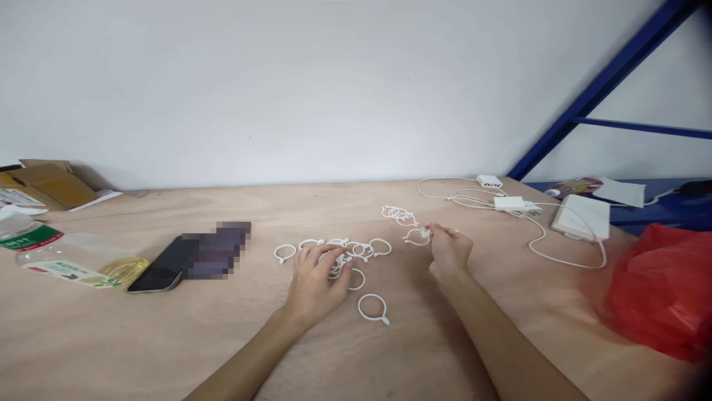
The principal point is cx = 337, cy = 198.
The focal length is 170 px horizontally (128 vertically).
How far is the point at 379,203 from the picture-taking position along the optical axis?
51.0 centimetres

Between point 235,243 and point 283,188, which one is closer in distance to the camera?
point 235,243

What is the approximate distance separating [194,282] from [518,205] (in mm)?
765

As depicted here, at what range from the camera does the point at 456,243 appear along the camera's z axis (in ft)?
0.890

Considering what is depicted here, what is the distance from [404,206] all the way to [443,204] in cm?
11.8

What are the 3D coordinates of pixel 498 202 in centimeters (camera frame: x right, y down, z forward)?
(43.9, 1.4, 46.8)

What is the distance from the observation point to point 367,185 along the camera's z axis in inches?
24.11

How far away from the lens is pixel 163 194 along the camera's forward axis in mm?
593

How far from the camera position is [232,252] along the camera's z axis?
1.300ft

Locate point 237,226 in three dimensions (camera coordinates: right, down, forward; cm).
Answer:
(-23.5, 8.6, 40.5)

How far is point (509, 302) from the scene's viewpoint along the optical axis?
0.269 meters

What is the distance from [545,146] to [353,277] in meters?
0.810

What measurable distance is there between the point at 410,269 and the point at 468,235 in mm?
185

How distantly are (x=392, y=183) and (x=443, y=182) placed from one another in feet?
0.598

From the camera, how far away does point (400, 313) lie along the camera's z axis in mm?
258

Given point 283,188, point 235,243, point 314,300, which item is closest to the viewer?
point 314,300

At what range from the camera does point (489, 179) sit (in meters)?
0.595

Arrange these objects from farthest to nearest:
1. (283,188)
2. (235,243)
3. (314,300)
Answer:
(283,188)
(235,243)
(314,300)

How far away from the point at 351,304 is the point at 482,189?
61.0cm

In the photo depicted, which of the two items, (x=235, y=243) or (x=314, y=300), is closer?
(x=314, y=300)

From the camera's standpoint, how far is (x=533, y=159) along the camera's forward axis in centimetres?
59.8

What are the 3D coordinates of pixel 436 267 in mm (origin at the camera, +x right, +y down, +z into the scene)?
(154, 140, 266)
